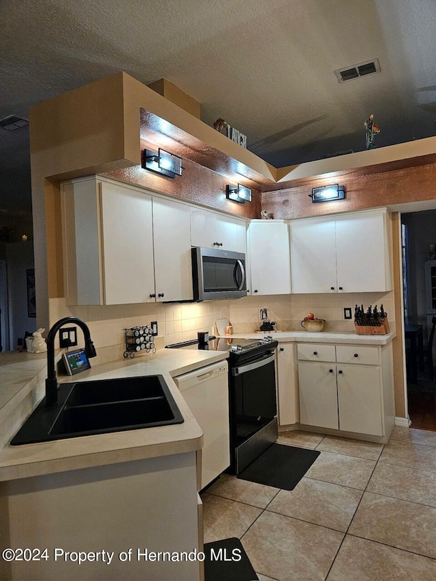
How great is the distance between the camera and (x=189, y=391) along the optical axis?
2.41 m

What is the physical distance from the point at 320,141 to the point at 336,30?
64.7 inches

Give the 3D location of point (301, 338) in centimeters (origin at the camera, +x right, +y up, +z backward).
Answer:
(80, -46, -371)

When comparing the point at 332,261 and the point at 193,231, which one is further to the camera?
the point at 332,261

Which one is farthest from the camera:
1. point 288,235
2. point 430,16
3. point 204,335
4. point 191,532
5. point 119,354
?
point 288,235

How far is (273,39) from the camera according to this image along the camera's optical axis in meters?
2.34

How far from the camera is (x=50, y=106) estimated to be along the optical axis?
7.82 ft

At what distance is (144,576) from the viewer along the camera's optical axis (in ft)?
4.09

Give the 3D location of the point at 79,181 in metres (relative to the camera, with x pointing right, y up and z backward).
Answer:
(-0.85, 0.67, -2.39)

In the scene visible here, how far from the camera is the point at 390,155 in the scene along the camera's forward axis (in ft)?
11.0

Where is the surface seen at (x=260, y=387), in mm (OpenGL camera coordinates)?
(359, -816, -3273)

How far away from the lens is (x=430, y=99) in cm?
309

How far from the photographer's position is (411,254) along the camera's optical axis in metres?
6.81

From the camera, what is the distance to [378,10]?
2.12 metres

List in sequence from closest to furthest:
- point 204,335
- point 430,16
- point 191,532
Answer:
1. point 191,532
2. point 430,16
3. point 204,335

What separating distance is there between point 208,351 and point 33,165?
171 centimetres

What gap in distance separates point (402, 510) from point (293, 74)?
9.71 ft

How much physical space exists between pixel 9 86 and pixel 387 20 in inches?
96.4

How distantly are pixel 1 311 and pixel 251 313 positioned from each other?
170 inches

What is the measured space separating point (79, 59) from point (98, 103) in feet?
1.67

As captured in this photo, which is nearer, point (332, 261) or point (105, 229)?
point (105, 229)

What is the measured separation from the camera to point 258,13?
6.92 ft

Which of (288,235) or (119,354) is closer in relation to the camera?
(119,354)
